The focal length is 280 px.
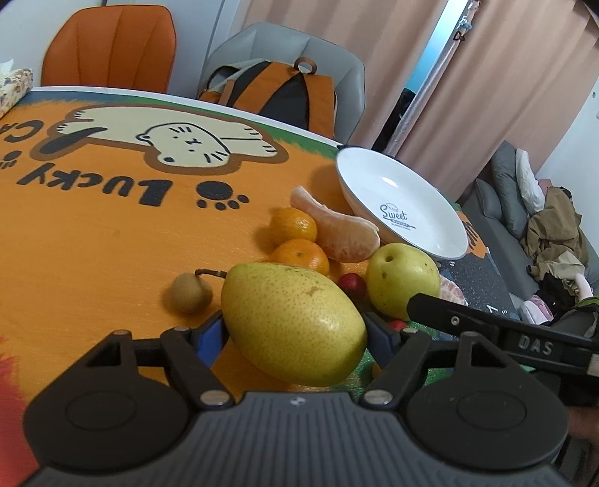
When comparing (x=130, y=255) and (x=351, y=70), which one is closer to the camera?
(x=130, y=255)

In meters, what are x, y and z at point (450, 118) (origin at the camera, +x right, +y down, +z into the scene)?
(0.950, -0.808, 1.395)

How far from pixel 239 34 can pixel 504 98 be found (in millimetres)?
1708

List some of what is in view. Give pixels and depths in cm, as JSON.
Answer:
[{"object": "large yellow pear", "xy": [293, 322], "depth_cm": 11.0}, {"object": "peeled pomelo segment", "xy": [337, 229], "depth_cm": 23.1}, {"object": "small brown pear", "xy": [190, 292], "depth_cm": 16.7}, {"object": "white plate", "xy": [403, 204], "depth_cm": 38.5}]

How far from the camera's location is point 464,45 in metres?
1.019

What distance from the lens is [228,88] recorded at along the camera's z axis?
23.22 inches

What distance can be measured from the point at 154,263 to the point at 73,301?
2.76 inches

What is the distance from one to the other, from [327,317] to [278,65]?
747 millimetres

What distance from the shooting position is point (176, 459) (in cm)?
3.8

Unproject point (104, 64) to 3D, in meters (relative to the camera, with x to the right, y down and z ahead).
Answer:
(-0.653, -0.630, 0.614)

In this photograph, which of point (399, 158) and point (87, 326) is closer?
point (87, 326)

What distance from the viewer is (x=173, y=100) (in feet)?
1.262

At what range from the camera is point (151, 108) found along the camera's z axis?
1.132ft

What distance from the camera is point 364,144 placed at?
157.8 cm

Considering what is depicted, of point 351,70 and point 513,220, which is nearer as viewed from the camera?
point 351,70

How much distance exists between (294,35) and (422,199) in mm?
675

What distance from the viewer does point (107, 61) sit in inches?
24.21

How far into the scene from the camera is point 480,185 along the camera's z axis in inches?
67.15
